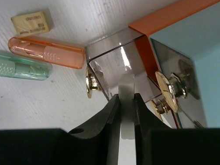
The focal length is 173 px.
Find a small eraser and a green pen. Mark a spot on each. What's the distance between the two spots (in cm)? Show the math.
Small eraser: pixel (32, 22), depth ≈ 18.5 cm
Green pen: pixel (19, 68), depth ≈ 19.8 cm
Offset in the image plane ≈ 5.4 cm
Depth offset = 19.8 - 18.5 = 1.3 cm
Distance = √(offset in the image plane² + depth offset²) = √(5.4² + 1.3²) = 5.6 cm
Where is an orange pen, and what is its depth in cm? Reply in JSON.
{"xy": [46, 52], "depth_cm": 20.0}
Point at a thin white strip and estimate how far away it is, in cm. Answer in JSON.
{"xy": [126, 100], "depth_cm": 13.3}
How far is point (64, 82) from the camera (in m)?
0.234
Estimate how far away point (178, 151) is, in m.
0.031
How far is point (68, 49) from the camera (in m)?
0.207
